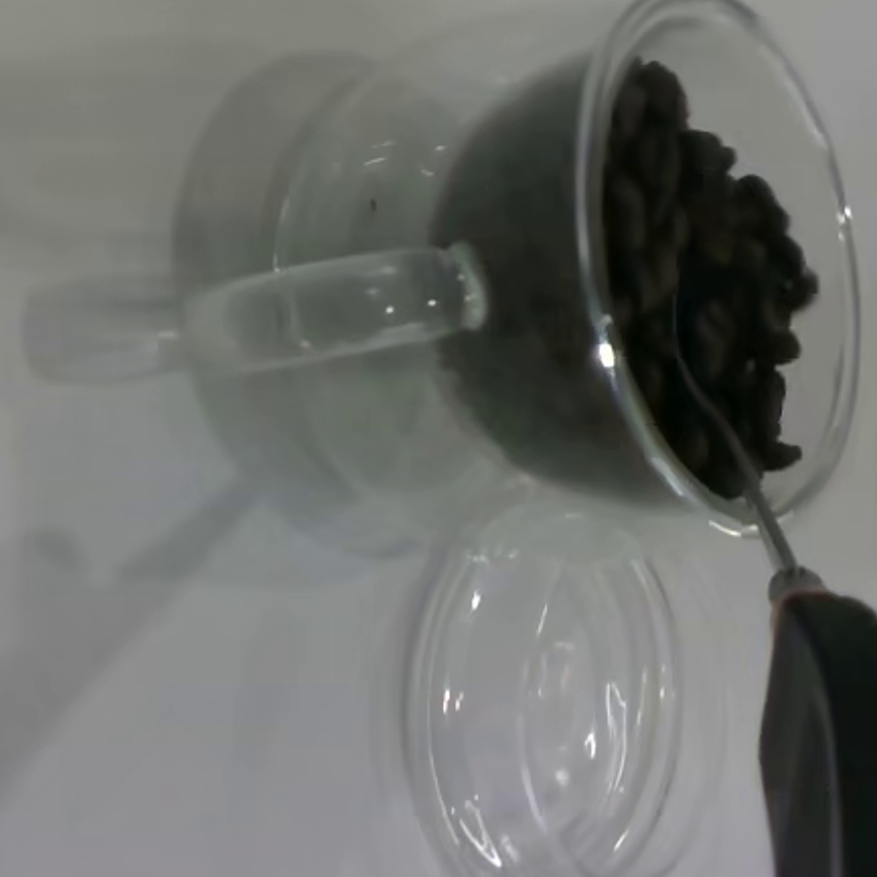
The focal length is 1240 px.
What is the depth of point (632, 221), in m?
0.197
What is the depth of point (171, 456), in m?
0.218
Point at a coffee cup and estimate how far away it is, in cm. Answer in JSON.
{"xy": [436, 290], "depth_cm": 17.9}
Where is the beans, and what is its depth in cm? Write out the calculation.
Location: (709, 290)
Edge pixels: (619, 101), (789, 466)
Apparent size = √((789 - 619)² + (466 - 101)²) = 403 px
Physical size ≈ 7.2 cm
Depth = focal length · physical size / apparent size = 1240 · 7.2 / 403 = 22.2 cm
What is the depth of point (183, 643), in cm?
21.6
